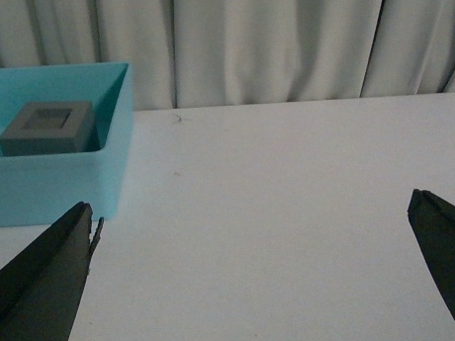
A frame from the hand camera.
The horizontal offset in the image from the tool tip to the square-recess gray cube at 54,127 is 0.19 metres to the left.
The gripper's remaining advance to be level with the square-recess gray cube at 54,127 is 0.34 metres.
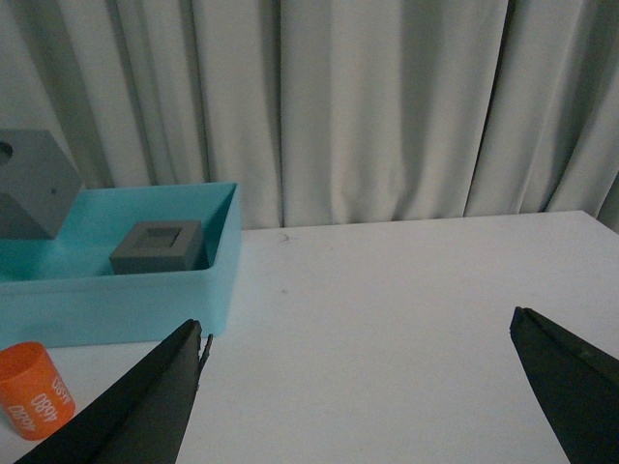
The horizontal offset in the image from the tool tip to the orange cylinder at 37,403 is 0.25 metres to the left.
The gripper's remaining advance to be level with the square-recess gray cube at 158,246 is 0.34 metres.
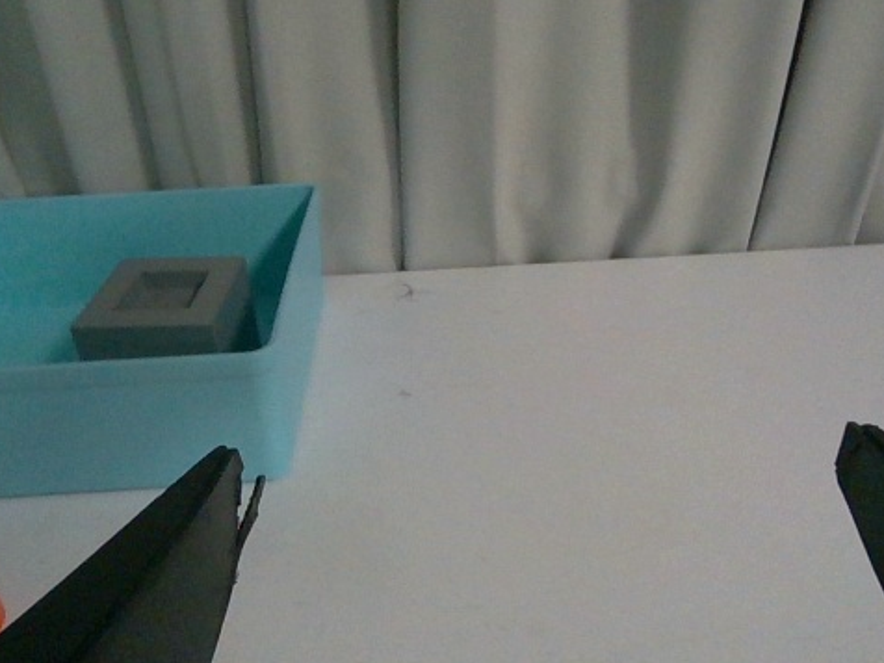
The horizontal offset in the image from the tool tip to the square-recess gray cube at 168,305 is 0.20 metres to the left.
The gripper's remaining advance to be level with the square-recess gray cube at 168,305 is 0.34 metres.
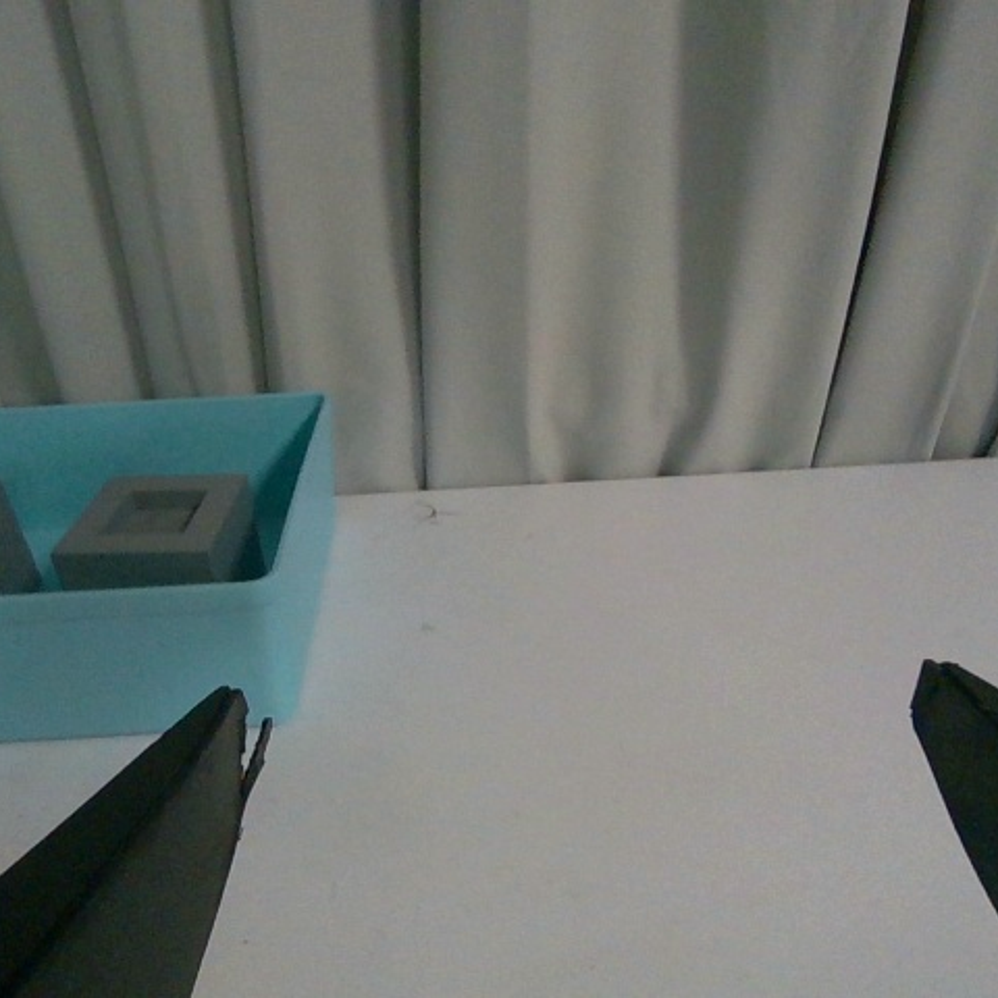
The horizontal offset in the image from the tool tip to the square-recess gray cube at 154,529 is 0.20 metres to the left.
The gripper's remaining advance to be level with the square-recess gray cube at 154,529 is 0.34 metres.
